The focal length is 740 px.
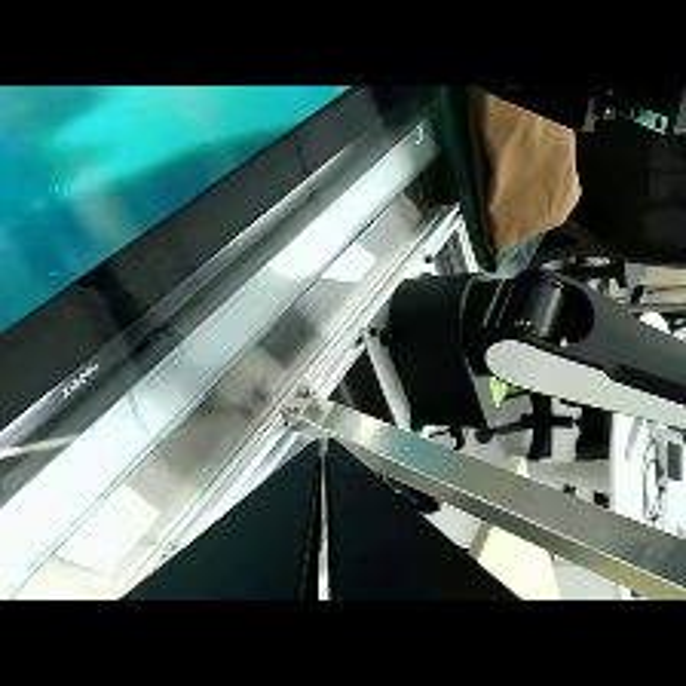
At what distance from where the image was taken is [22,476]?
1.261 ft

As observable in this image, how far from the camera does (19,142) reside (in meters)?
0.39

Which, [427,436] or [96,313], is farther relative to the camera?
[427,436]

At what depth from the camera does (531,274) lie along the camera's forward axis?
2.001 ft

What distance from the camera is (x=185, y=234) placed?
0.49m

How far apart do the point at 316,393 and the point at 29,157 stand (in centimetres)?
26.5

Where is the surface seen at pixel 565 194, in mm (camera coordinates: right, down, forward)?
(279, -182, 835)

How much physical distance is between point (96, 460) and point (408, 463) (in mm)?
181

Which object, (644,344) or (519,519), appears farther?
(644,344)

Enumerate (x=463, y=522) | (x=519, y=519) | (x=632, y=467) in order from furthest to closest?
1. (x=632, y=467)
2. (x=463, y=522)
3. (x=519, y=519)

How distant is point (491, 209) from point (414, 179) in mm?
117

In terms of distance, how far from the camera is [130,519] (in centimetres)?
43.8

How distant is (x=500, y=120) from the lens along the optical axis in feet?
2.46

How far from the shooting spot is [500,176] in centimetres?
78.2

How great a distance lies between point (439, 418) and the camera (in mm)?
672

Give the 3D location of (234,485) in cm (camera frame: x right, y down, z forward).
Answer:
(-5.7, 8.8, 49.4)

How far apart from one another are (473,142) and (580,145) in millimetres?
876

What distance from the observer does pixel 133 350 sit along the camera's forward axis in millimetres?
448

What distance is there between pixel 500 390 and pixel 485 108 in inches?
11.40

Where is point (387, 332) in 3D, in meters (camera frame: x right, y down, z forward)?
(0.059, -0.020, 0.645)

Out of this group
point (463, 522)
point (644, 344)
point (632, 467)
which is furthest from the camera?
point (632, 467)

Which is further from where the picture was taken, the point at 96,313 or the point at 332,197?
the point at 332,197

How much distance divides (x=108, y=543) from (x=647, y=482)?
151.6 centimetres
